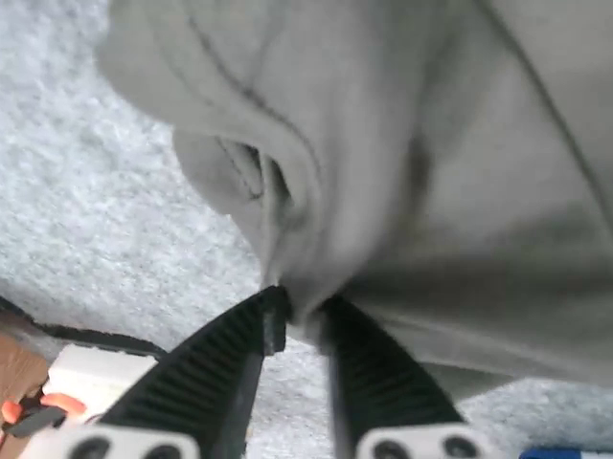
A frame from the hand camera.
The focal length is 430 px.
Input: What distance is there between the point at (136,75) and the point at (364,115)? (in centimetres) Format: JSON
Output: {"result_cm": 5.5}
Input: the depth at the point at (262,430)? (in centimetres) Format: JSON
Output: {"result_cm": 24.1}
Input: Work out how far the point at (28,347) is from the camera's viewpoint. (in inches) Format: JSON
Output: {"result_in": 9.3}
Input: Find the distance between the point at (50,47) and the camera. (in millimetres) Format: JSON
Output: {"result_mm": 100}
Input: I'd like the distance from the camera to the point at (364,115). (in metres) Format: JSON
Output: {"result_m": 0.086}
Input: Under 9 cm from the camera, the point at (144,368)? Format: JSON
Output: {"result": false}
